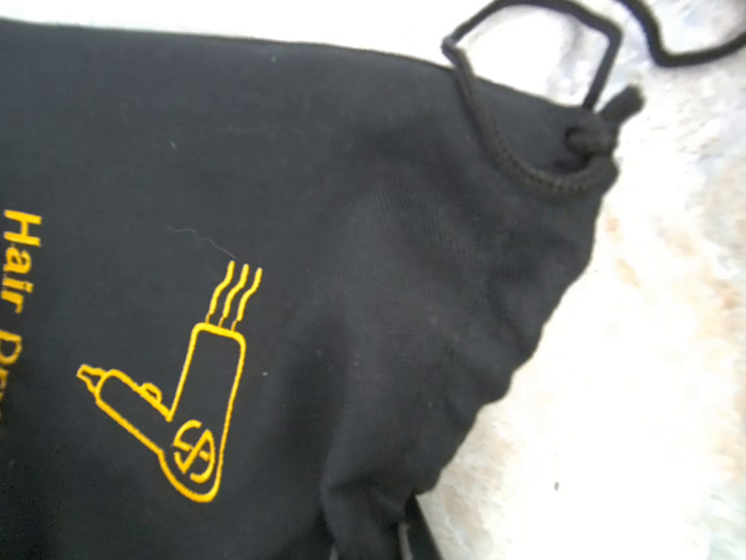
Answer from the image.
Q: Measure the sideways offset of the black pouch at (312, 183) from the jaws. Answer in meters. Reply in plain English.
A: The arm's lateral step to align the jaws with the black pouch at (312, 183) is 0.018 meters to the left.
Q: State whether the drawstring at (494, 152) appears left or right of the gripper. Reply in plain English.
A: Relative to the end effector, the drawstring at (494, 152) falls on the right.
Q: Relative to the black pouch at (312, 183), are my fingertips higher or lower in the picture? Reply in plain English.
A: In the picture, the fingertips appear lower than the black pouch at (312, 183).
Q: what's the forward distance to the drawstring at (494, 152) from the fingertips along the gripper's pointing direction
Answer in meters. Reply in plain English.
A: To be level with the drawstring at (494, 152), the gripper must still advance 0.033 meters.
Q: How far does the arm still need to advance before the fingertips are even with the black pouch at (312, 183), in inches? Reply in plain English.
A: In the gripper's forward direction, the gap from the tips to the black pouch at (312, 183) measures 1.7 inches.
